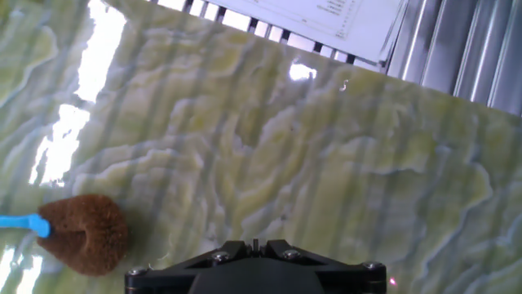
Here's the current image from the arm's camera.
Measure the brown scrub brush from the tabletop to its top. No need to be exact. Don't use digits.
Four centimetres.
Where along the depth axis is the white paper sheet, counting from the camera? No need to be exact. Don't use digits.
Forty-three centimetres.
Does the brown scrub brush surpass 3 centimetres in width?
Yes.
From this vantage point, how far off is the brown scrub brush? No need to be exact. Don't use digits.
Thirty-six centimetres.
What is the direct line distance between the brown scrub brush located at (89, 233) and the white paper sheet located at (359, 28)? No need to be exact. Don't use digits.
Thirty-six centimetres.
